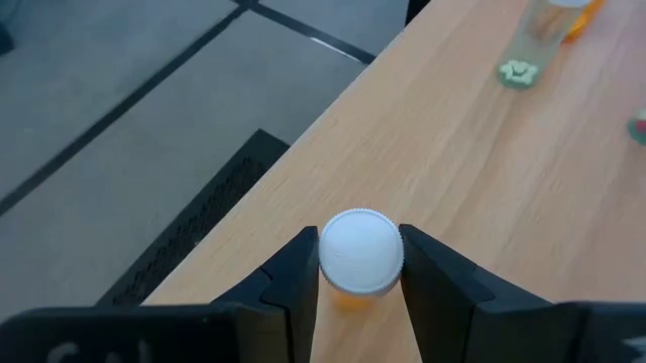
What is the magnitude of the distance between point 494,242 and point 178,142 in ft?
4.790

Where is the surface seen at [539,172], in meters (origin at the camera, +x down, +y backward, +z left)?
(-0.006, -0.165, -0.109)

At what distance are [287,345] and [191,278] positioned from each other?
11.1 cm

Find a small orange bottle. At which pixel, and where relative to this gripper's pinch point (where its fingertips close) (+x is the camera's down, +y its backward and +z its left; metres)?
(360, 254), offset (0.002, 0.013, 0.000)

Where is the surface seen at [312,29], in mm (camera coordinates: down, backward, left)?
(-786, -1650, 69)

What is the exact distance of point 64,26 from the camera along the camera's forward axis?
1.840 meters

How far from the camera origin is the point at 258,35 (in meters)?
1.663

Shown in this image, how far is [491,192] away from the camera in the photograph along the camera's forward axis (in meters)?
0.162

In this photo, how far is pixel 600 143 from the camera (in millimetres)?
169

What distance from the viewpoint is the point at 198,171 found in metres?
1.331

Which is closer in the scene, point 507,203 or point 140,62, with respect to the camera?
point 507,203

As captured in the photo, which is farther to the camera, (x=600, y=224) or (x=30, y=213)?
(x=30, y=213)

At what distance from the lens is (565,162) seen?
166 millimetres

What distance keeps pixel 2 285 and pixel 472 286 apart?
5.593 feet

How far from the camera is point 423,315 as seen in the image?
8.2cm

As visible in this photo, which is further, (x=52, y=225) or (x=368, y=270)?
(x=52, y=225)

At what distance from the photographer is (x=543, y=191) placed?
0.526 feet

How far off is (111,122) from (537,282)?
5.778ft
